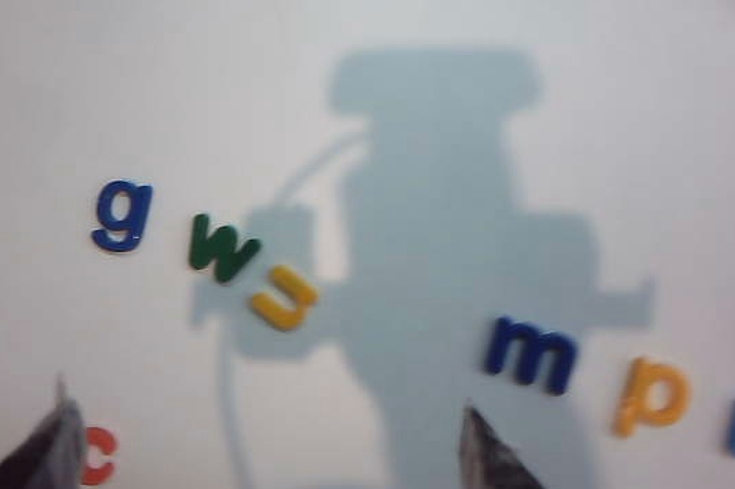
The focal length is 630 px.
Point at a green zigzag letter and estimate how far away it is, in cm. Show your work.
Location: (215, 248)
Edges: (191, 237), (244, 264)
Apparent span = √((244 − 191)² + (264 − 237)²) = 59 px
Physical span ≈ 2.7 cm
Depth = focal length × physical span / apparent span = 630 × 2.7 / 59 = 28.8 cm
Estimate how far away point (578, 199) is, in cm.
26.5
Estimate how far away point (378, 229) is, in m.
0.274
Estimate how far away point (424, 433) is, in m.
0.267
